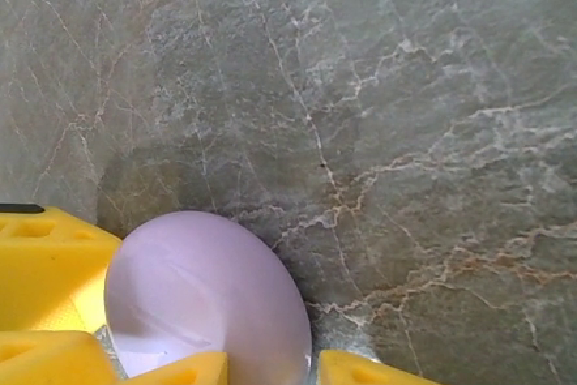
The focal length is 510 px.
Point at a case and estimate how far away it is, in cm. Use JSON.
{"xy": [196, 303], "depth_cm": 9.4}
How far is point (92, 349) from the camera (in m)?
0.093
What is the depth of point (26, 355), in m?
0.086
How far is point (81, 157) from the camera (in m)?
0.146
